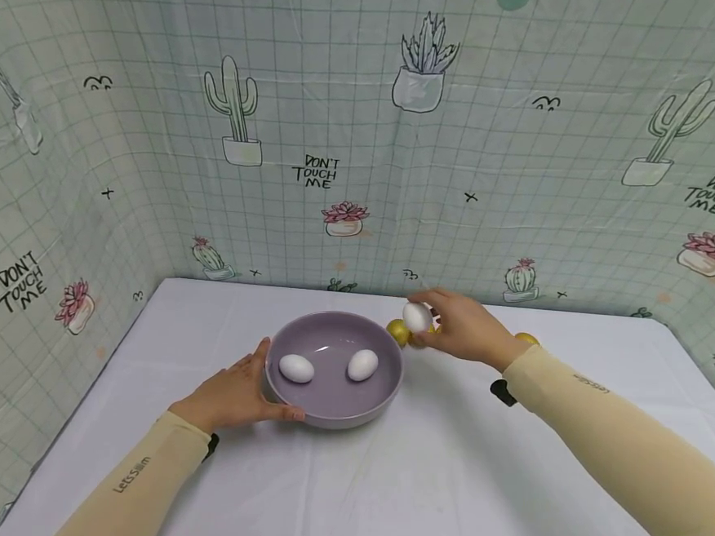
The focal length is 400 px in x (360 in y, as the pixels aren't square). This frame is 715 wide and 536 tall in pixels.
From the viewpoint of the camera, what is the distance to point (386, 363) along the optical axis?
24.67 inches

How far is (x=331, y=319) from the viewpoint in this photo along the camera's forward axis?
0.634 metres

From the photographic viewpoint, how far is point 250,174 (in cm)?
62.0

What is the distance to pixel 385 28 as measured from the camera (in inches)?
19.13

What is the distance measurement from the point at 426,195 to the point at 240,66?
0.348 metres

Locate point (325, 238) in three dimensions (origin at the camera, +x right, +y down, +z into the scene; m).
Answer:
(-0.059, -0.060, 0.726)

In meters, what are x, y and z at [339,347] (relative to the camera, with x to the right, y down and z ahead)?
(-0.029, 0.143, 0.640)

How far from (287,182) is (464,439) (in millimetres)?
505

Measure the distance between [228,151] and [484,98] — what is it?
0.370m

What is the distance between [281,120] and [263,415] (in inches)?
17.30

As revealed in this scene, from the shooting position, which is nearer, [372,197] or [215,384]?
[215,384]

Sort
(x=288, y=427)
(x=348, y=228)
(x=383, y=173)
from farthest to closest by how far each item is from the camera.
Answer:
1. (x=348, y=228)
2. (x=383, y=173)
3. (x=288, y=427)

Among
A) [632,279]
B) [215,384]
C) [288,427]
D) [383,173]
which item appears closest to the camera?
[215,384]

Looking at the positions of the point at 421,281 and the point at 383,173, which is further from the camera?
the point at 421,281

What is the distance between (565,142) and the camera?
60.2 centimetres

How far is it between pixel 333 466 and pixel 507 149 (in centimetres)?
56.1

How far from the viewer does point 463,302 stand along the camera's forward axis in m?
0.529

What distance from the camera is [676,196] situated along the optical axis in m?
0.665

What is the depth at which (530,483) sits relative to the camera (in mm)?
556

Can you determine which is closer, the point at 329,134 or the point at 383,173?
the point at 329,134

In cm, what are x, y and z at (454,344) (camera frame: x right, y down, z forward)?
(12.0, 10.7, 50.9)

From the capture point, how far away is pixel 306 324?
623 millimetres

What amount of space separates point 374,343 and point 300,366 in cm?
12.4
